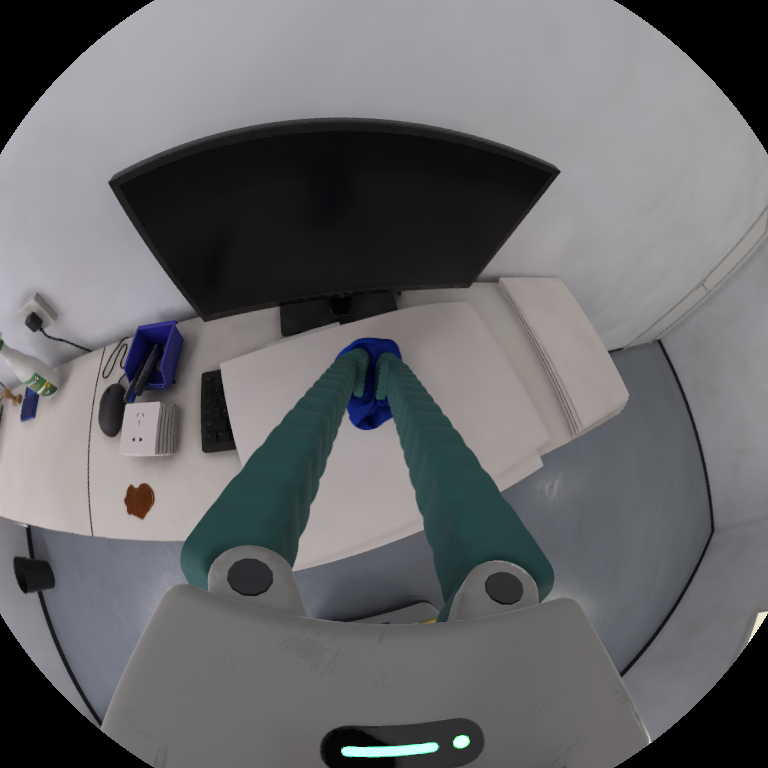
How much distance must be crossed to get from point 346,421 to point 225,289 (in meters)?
0.27

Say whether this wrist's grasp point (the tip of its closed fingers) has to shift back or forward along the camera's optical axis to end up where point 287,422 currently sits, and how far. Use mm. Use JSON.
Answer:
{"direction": "back", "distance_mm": 185}

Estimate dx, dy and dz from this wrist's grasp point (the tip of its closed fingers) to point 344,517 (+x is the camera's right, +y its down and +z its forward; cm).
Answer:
(-4.1, 19.8, 3.9)

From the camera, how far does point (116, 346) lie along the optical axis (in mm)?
386

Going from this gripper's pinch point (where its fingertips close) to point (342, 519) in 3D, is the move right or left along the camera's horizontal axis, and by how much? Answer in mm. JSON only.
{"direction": "left", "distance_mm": 44}

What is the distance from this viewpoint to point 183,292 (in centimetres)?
29.8

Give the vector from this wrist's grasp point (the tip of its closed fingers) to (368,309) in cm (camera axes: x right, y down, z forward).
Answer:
(-1.5, -12.6, 18.6)

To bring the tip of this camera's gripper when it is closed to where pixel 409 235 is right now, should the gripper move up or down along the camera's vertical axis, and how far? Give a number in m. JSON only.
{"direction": "up", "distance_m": 0.190}

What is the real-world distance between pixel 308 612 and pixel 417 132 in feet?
4.48

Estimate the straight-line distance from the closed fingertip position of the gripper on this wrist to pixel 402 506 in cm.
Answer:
20.1

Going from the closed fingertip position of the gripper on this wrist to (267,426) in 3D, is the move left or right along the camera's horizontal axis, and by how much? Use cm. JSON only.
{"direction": "left", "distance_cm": 15.5}

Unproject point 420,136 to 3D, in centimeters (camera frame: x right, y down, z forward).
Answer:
(3.5, -23.7, 17.9)

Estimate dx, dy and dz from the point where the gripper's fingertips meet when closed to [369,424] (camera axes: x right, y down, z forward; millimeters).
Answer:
(-3, 59, 6)

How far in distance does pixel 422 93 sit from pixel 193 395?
1.884 feet

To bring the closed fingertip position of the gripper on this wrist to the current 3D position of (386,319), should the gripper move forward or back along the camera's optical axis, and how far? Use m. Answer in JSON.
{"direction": "forward", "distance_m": 0.164}

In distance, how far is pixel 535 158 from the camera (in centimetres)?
20.6

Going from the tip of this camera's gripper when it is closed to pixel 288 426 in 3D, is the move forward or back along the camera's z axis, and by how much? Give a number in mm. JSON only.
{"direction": "back", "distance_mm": 189}

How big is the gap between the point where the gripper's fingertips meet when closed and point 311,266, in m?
0.18

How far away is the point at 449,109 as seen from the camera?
0.22 metres

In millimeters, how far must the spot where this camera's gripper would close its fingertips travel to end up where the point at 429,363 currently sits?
169
